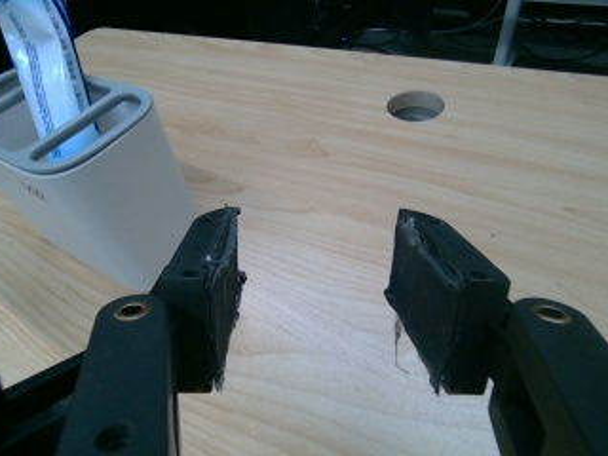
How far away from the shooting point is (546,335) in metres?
0.065

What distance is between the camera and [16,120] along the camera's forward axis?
255 millimetres

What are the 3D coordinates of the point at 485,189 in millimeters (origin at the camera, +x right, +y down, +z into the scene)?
(127, -27, 297)

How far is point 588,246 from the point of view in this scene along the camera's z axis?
0.255m

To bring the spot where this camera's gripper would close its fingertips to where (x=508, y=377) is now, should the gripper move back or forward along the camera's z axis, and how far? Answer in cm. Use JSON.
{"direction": "back", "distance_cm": 4.0}

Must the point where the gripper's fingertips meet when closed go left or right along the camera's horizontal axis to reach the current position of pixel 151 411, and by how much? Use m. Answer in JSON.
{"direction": "left", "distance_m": 0.022}

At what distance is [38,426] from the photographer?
0.191ft

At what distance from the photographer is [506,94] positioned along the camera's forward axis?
1.214 feet

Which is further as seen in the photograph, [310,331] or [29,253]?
[29,253]

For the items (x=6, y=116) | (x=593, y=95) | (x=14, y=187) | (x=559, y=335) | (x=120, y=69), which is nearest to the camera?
(x=559, y=335)

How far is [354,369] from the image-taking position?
8.70 inches

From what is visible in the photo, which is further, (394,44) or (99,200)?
(394,44)

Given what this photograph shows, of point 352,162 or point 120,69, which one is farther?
point 120,69

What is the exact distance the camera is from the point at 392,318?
0.239 m

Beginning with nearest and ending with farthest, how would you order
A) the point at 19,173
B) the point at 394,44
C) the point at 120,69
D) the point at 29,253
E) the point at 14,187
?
the point at 19,173 → the point at 14,187 → the point at 29,253 → the point at 120,69 → the point at 394,44

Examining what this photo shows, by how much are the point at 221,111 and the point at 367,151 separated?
0.542 ft

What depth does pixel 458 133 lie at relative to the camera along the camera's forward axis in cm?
34.2

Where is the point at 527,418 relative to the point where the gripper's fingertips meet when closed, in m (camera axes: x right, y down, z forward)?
(0.033, 0.022, -0.045)

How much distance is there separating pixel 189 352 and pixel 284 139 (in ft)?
1.017

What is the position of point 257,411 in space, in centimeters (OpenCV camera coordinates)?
(-2.4, 9.5, 21.2)

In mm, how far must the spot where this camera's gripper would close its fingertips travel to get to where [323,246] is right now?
169

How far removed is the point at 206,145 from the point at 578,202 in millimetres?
295

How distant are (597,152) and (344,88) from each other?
0.219 meters

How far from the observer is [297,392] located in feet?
0.711

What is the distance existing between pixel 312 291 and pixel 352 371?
56 mm

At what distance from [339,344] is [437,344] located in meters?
0.156

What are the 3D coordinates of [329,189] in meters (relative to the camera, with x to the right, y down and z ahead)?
(0.019, -0.030, 0.318)
